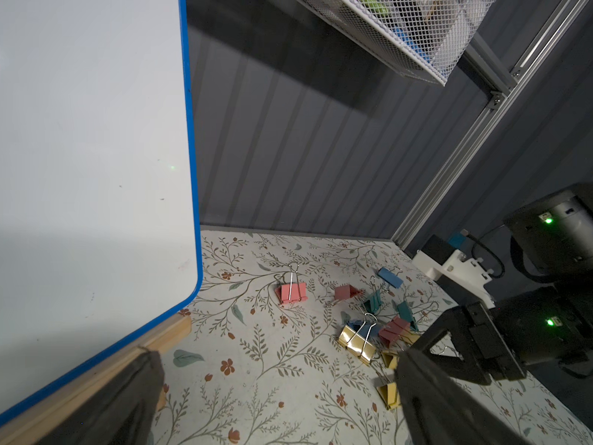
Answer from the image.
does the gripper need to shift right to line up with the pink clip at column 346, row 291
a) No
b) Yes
b
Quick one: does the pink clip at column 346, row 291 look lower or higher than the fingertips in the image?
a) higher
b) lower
a
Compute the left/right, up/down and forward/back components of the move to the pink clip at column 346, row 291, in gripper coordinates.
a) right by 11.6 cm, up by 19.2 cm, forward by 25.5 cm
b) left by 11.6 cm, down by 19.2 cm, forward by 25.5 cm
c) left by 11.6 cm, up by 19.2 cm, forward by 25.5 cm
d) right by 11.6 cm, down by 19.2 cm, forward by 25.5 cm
d
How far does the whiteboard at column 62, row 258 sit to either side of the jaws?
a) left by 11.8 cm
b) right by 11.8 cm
a
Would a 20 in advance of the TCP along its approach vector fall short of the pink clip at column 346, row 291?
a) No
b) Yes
a
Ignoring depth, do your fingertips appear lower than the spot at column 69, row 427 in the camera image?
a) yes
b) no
b
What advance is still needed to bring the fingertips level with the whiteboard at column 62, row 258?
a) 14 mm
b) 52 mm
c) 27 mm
b
